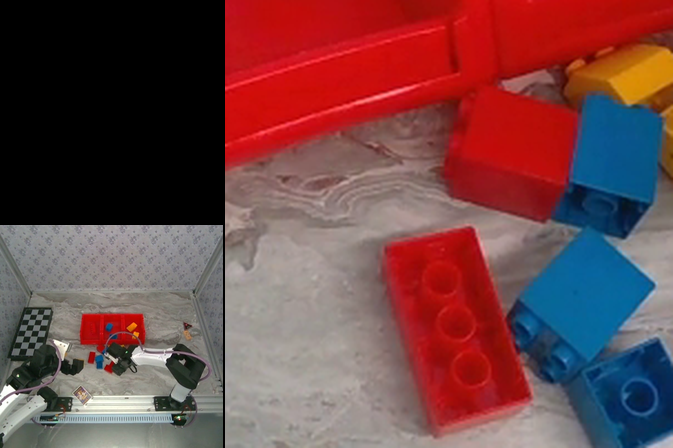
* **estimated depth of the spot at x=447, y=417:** 27.2 cm
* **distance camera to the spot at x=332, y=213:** 32.1 cm
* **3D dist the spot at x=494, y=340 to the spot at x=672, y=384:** 6.2 cm
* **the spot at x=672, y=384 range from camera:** 28.7 cm
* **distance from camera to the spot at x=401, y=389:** 29.7 cm
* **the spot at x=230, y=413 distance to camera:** 28.6 cm
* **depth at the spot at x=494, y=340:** 28.7 cm
